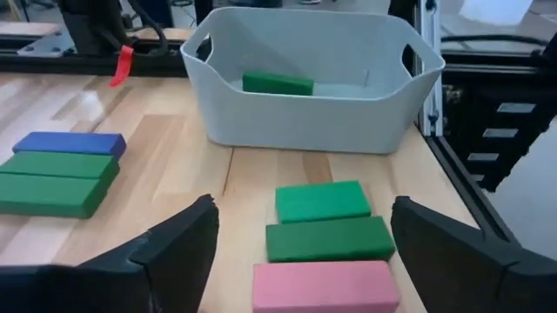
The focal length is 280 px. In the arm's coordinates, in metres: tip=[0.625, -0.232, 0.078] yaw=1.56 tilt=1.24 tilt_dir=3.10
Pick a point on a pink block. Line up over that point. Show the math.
Pink block: at (326, 285)
Spot straight below the gripper: (292, 284)
Error right in the picture ≈ 0.018 m
Error up in the picture ≈ 0.000 m
Picture right, in the arm's axes = (cos(yaw), sin(yaw)) = (cos(1.56), sin(1.56)) = (0.011, 1.000)
Picture up, in the arm's axes = (-sin(yaw), cos(yaw)) = (-1.000, 0.011)
Move = error right * picture right + error up * picture up = 0.018 * (0.011, 1.000) + 0.000 * (-1.000, 0.011) = (0.000, 0.018) m
Target = tip + move = (0.625, -0.232) + (0.000, 0.018) = (0.625, -0.214) m
Distance to move = sqrt(0.000^2 + 0.018^2) = 0.018 m
Lined up before the move (within 0.02 m)? 0.018 < 0.02, so yes
